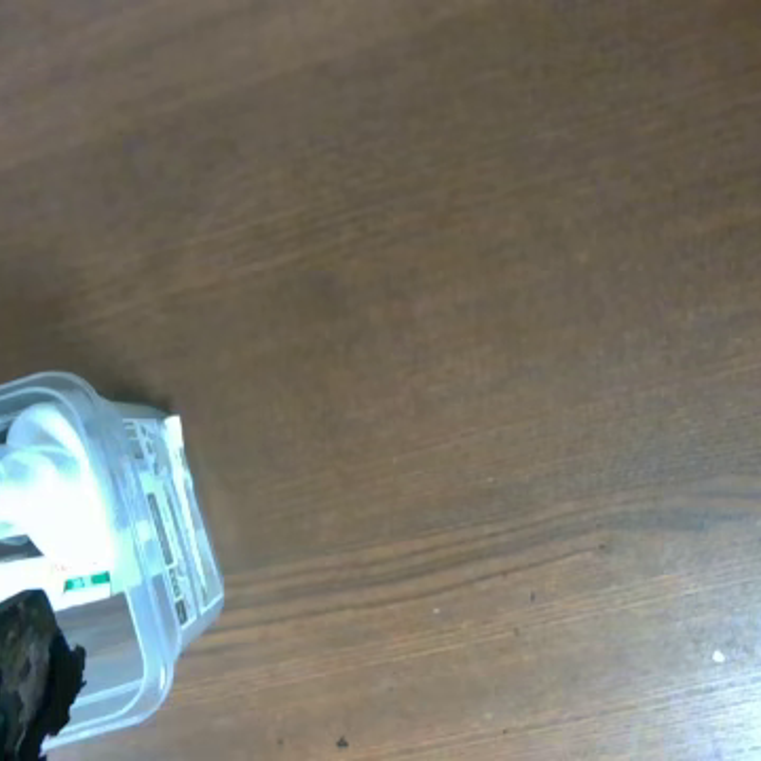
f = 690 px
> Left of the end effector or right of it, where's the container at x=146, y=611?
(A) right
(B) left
(B) left
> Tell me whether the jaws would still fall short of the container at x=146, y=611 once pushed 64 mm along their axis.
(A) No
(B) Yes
(B) Yes
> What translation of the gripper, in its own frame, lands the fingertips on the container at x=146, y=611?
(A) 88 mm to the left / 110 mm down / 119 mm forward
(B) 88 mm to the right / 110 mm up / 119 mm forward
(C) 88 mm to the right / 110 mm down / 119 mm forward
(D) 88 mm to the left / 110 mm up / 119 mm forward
(A) 88 mm to the left / 110 mm down / 119 mm forward
